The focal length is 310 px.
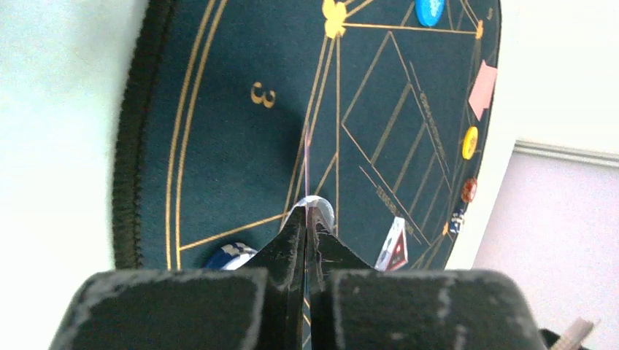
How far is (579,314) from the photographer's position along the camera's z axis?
71.1 cm

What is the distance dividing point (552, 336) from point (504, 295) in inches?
19.26

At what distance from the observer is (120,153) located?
0.124 m

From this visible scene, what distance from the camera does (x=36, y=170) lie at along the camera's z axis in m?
0.106

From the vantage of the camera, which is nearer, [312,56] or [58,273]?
[58,273]

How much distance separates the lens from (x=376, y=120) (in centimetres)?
26.0

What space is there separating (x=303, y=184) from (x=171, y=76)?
107 mm

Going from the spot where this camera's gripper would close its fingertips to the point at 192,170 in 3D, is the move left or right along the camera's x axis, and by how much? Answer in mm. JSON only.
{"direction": "left", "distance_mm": 53}

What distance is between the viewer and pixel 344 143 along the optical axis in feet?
0.764

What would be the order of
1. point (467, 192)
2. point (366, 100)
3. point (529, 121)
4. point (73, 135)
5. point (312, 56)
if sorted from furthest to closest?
point (529, 121)
point (467, 192)
point (366, 100)
point (312, 56)
point (73, 135)

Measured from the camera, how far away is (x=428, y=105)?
0.334 metres

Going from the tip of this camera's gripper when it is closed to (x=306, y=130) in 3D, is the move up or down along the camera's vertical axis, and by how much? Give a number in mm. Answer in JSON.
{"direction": "up", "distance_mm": 46}

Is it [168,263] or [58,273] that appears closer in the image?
[58,273]

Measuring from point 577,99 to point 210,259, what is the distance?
0.834m

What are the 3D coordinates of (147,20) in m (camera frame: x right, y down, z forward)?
(-0.063, -0.060, 0.119)

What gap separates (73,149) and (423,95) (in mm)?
297

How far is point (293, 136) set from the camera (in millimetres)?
191

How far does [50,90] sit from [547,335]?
529 mm

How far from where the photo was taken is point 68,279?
121 millimetres

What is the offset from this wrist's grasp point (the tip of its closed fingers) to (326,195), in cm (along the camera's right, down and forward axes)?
(1.3, -0.3, 8.3)

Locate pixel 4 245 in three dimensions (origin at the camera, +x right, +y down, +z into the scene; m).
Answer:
(-0.103, 0.023, 0.104)

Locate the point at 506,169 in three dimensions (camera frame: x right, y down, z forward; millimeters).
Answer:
(523, -17, 839)

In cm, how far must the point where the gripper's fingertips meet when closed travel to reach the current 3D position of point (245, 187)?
4.2

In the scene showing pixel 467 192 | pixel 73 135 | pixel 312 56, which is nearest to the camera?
pixel 73 135

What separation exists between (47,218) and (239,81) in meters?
0.095

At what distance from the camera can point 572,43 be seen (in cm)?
55.9

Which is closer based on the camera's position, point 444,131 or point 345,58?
point 345,58
